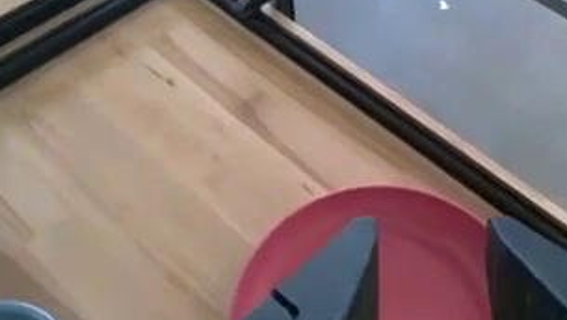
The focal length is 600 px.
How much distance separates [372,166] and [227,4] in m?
0.273

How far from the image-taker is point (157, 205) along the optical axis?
1.948 feet

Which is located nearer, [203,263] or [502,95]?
[203,263]

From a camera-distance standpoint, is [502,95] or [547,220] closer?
[547,220]

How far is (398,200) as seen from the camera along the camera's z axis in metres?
0.551

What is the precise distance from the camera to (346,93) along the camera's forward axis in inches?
25.59

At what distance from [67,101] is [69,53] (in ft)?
0.229

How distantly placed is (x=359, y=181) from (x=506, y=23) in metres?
1.528

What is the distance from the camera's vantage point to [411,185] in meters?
0.589

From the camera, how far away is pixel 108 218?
0.589m

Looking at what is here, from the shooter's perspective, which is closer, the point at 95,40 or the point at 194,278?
the point at 194,278

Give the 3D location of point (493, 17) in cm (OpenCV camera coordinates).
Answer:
(69.9, -47.4, 190.9)

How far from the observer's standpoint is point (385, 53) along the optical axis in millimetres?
1840

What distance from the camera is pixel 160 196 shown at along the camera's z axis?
0.600 metres

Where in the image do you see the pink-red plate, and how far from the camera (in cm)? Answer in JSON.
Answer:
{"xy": [300, 239], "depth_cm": 54.5}

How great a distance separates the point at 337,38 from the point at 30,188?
1398mm

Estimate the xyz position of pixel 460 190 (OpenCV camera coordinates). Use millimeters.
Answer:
(176, 31, 580)

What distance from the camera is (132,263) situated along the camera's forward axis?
563mm
